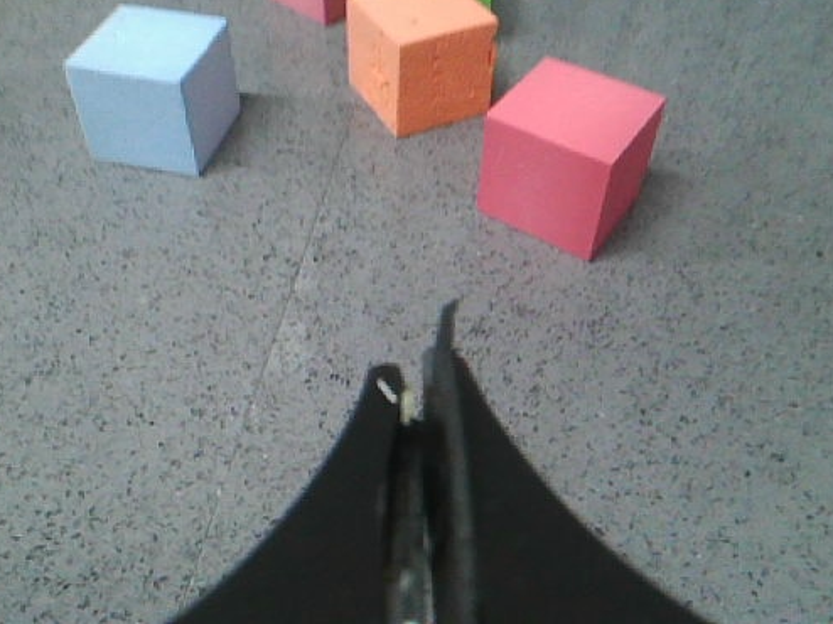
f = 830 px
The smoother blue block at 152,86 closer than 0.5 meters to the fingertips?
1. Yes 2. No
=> 1
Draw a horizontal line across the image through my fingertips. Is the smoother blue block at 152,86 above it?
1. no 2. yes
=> 2
